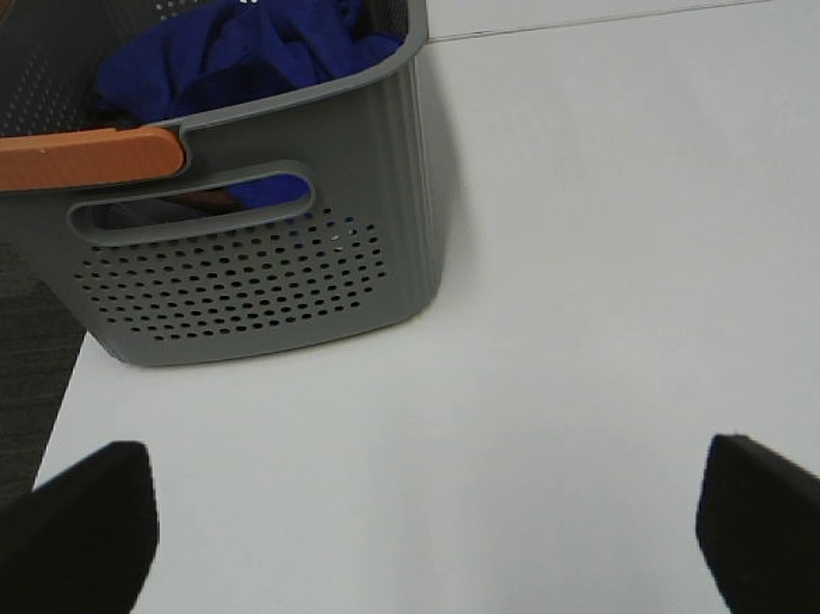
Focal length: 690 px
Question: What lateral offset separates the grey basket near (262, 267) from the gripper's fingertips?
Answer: Best guess: 8.9 cm to the left.

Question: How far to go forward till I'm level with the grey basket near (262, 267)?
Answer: Something like 27.2 cm.

